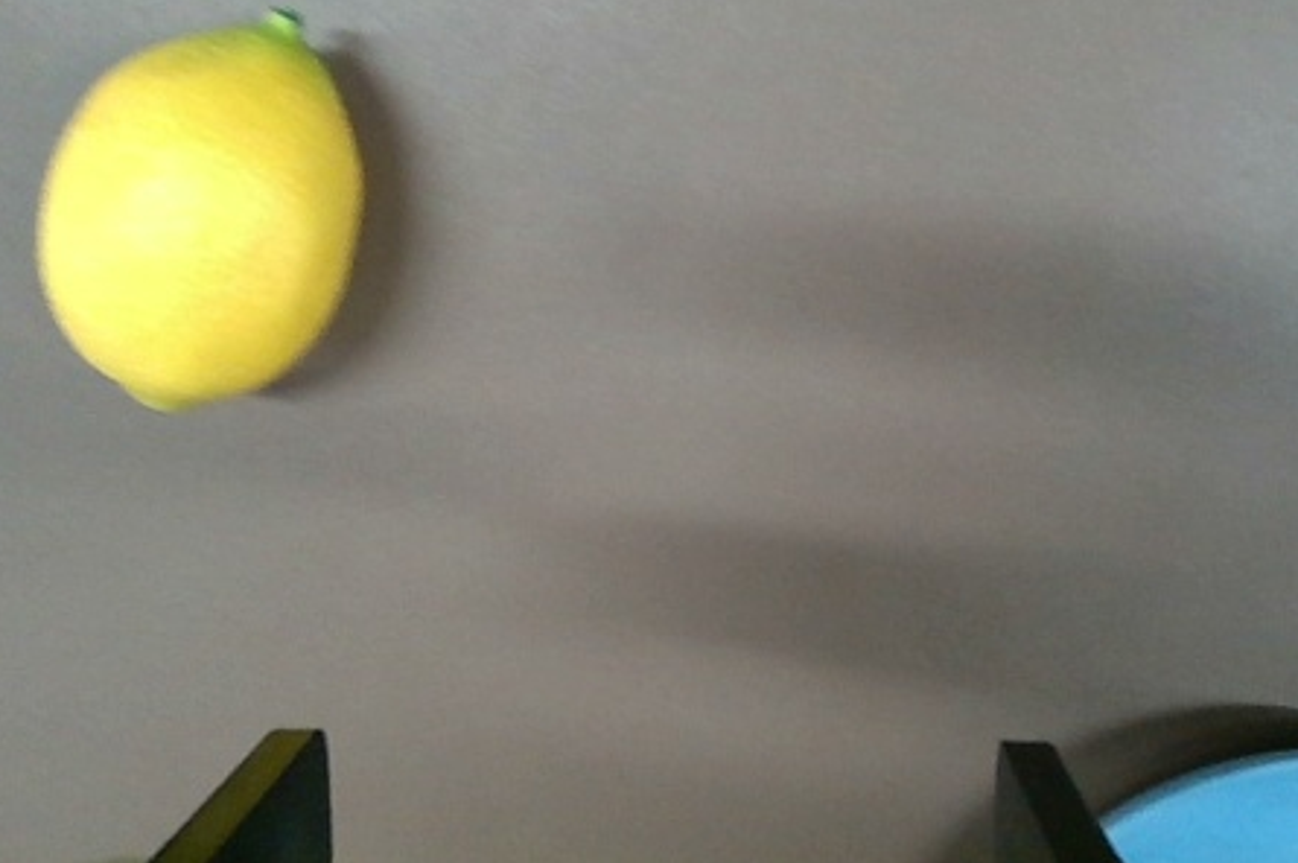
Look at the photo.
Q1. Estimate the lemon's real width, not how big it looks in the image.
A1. 6.7 cm

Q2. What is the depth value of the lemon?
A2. 22.4 cm

